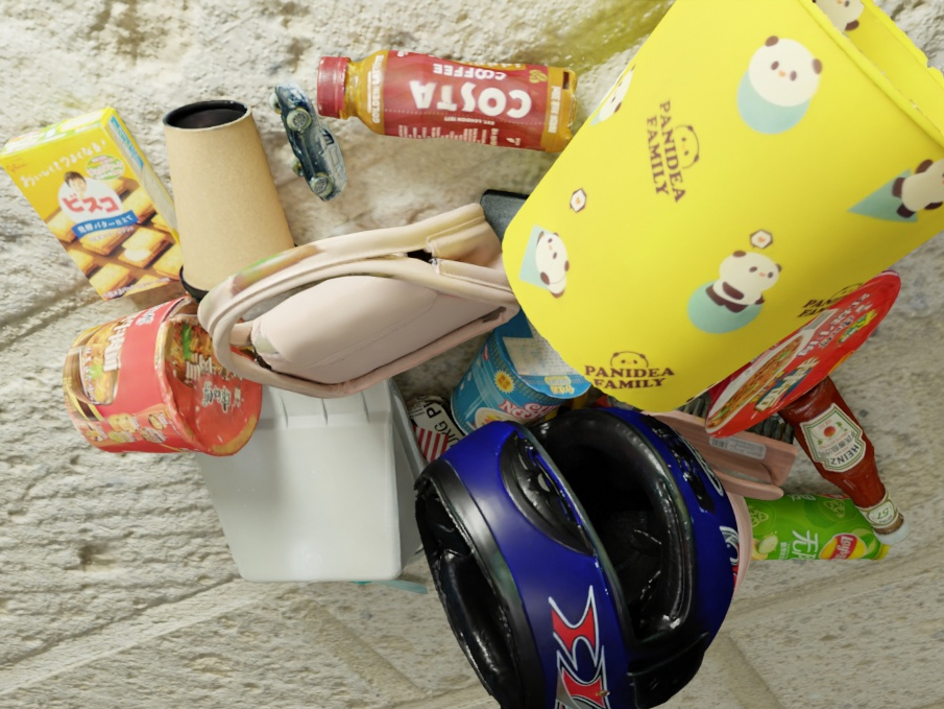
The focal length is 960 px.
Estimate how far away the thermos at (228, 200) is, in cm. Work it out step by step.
Edges: (184, 105), (238, 272)
Actual size parallel to the image plane ≈ 12.9 cm
Size in pixels = √((238 - 184)² + (272 - 105)²) = 176 px
Depth = focal length × actual size / size in pixels = 960 × 12.9 / 176 = 70.4 cm
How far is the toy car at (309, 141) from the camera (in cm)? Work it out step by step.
Edges: (292, 82), (330, 199)
Actual size parallel to the image plane ≈ 8.9 cm
Size in pixels = √((330 - 292)² + (199 - 82)²) = 123 px
Depth = focal length × actual size / size in pixels = 960 × 8.9 / 123 = 69.5 cm
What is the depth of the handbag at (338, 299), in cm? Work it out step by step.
Edges: (216, 358), (500, 253)
Actual size parallel to the image plane ≈ 21.6 cm
Size in pixels = √((500 - 216)² + (358 - 253)²) = 303 px
Depth = focal length × actual size / size in pixels = 960 × 21.6 / 303 = 68.4 cm
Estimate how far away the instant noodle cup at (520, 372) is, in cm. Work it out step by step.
Edges: (463, 433), (553, 348)
Actual size parallel to the image plane ≈ 10.7 cm
Size in pixels = √((553 - 463)² + (433 - 348)²) = 124 px
Depth = focal length × actual size / size in pixels = 960 × 10.7 / 124 = 82.8 cm
